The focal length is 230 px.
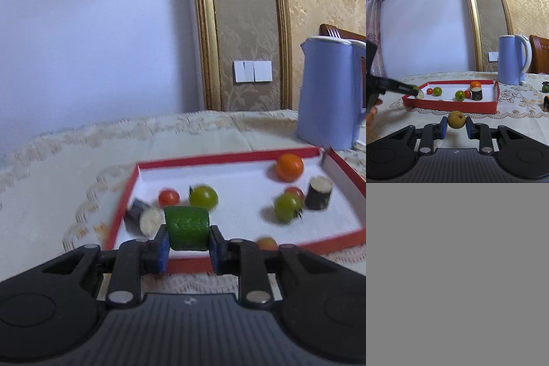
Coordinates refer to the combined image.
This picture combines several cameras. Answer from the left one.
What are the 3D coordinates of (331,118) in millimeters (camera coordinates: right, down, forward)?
(294, -125, 387)

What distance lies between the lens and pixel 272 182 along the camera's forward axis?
1.088 feet

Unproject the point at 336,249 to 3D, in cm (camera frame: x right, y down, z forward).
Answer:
(16.1, 7.2, 20.3)

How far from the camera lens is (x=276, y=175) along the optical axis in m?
0.34

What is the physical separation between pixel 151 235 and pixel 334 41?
45.7 cm

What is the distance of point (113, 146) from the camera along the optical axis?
0.52m

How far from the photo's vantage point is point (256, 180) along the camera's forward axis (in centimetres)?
34.0

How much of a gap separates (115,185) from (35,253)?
17.0cm

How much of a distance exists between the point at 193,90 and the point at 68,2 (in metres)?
0.69

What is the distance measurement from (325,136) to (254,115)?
0.26 m

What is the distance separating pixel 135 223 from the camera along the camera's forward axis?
10.15 inches

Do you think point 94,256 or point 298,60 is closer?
point 94,256

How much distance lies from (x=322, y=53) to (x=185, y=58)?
0.65 metres

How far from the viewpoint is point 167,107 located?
0.97m

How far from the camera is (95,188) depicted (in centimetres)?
37.5

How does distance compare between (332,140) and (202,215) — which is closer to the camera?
(202,215)

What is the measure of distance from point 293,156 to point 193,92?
2.409 feet

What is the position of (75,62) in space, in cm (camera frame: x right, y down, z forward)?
(-44.9, -48.8, 80.5)

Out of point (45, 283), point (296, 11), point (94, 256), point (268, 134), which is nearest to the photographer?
point (45, 283)

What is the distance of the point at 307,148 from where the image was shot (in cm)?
34.5

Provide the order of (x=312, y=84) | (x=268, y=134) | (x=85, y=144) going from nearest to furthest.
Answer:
(x=312, y=84) → (x=268, y=134) → (x=85, y=144)

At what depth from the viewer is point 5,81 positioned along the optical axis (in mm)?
759

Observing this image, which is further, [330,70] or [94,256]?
[330,70]
